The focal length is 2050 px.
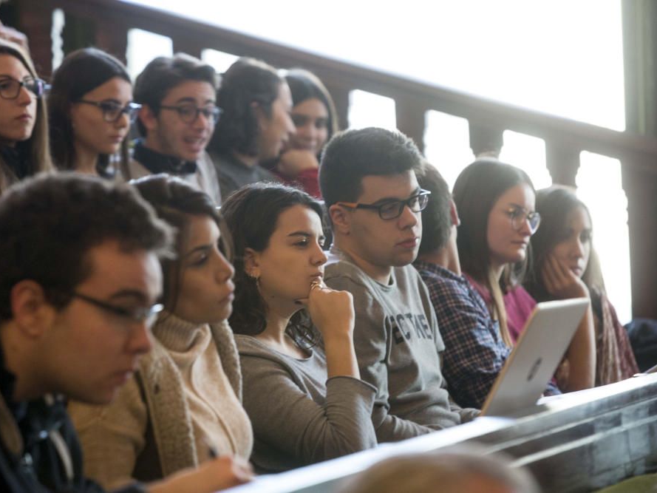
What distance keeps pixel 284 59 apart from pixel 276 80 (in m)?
0.10

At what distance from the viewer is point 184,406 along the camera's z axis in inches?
105

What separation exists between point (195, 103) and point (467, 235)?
1006 millimetres

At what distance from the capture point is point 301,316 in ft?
12.6

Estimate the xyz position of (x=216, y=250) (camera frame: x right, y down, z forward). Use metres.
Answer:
(-0.16, 0.01, 2.89)

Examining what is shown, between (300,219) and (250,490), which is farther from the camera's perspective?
(300,219)

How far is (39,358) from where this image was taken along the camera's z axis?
2124 millimetres

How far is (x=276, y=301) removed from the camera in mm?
3615

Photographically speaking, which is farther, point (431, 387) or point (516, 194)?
point (516, 194)

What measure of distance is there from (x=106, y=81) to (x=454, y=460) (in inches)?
153

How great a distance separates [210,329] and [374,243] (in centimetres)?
99

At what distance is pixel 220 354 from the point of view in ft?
10.3

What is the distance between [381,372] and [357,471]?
1.53 metres

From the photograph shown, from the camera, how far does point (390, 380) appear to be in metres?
3.97

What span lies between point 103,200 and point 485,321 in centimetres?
247

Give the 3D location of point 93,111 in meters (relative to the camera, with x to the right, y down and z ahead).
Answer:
(-0.60, -0.35, 5.27)

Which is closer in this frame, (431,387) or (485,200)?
(431,387)

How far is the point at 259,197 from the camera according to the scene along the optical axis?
12.0 ft

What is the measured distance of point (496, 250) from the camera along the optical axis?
16.9ft

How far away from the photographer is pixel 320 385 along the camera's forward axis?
362cm

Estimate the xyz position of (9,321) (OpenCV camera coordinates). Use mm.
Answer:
(-327, 77, 2108)

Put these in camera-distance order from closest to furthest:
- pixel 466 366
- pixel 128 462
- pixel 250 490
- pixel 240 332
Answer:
1. pixel 250 490
2. pixel 128 462
3. pixel 240 332
4. pixel 466 366

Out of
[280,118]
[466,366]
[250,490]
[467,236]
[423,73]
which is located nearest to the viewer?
[250,490]
